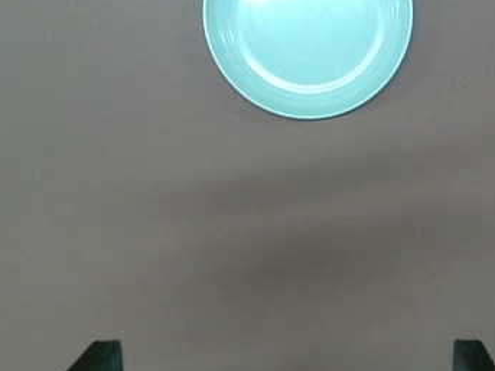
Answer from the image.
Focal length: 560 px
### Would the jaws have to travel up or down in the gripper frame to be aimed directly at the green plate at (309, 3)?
up

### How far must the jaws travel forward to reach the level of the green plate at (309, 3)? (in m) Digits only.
0.395

